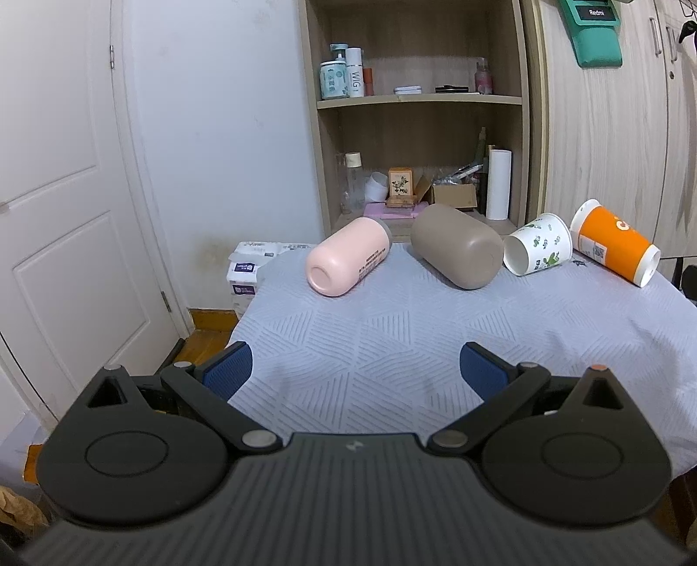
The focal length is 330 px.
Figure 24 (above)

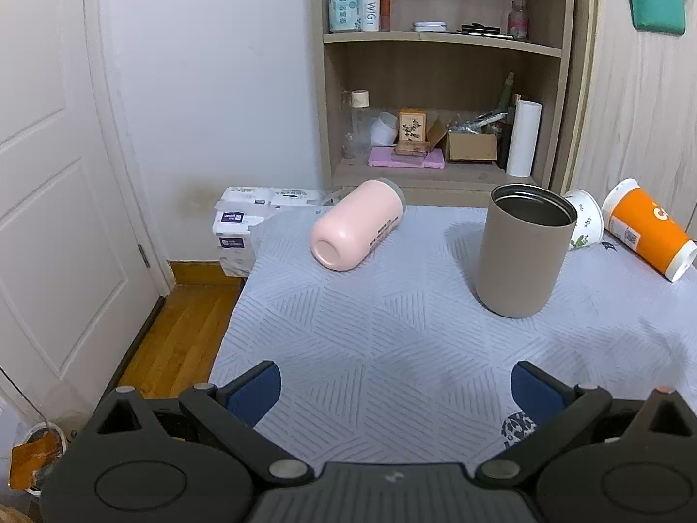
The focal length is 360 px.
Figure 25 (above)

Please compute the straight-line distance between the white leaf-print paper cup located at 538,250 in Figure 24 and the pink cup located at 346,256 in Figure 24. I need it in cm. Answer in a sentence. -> Taking depth into account, the white leaf-print paper cup located at 538,250 in Figure 24 and the pink cup located at 346,256 in Figure 24 are 23.1 cm apart.
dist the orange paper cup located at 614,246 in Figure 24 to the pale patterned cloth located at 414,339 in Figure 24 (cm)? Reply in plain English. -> Straight-line distance, the orange paper cup located at 614,246 in Figure 24 to the pale patterned cloth located at 414,339 in Figure 24: 31.6 cm.
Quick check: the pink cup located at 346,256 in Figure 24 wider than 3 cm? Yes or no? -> Yes
